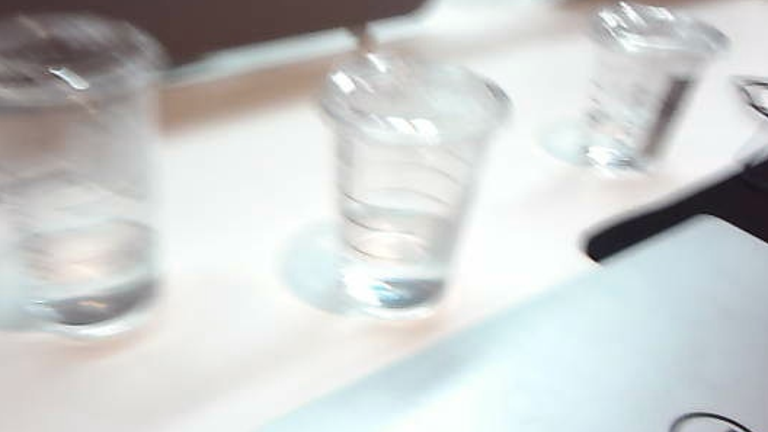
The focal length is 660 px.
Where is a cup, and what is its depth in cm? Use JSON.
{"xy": [413, 122], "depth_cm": 31.8}
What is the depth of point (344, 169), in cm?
33.9
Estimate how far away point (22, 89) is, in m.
0.292
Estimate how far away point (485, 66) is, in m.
0.748
